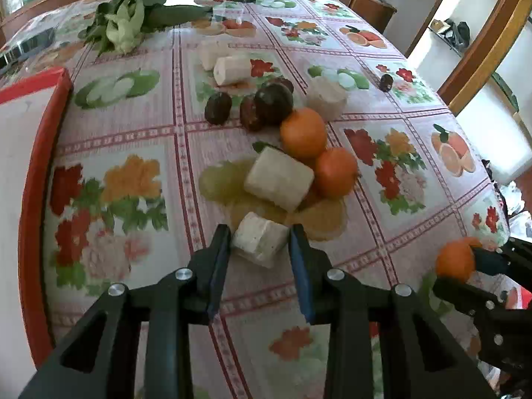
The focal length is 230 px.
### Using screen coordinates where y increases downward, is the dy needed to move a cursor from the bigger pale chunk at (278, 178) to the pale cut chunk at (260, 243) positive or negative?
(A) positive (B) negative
A

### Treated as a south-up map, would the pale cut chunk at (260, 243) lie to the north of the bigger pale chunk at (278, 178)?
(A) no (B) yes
B

